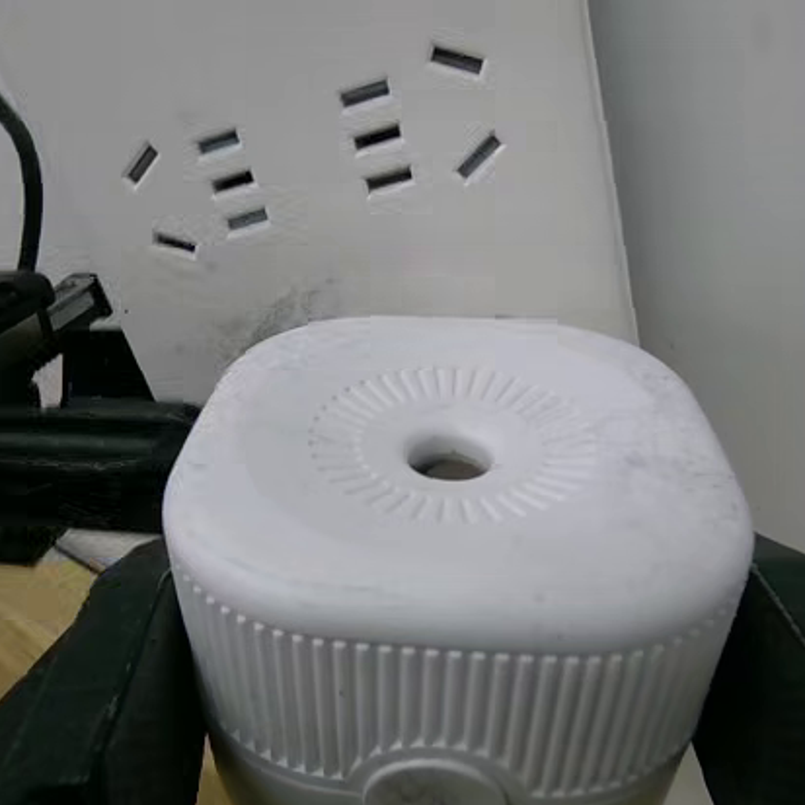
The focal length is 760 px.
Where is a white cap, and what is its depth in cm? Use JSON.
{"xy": [455, 669], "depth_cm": 6.2}
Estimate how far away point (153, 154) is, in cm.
10.9
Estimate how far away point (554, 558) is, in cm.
6.5
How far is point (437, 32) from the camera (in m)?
0.092
